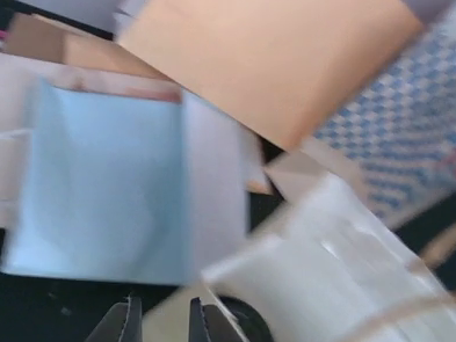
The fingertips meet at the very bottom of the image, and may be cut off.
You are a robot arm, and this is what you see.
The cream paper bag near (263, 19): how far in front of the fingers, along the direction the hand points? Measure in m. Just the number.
0.42
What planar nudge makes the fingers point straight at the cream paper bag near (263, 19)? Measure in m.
right by 0.10 / up by 0.01
